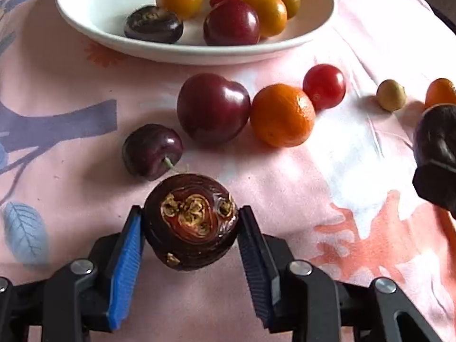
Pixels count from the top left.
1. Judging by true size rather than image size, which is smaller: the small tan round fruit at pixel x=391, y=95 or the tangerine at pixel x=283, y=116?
the small tan round fruit
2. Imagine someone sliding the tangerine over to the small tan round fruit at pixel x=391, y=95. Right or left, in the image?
right
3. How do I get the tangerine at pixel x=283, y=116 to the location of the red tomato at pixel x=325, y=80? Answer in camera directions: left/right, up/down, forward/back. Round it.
right by 0.04 meters / up by 0.03 meters / forward by 0.02 meters
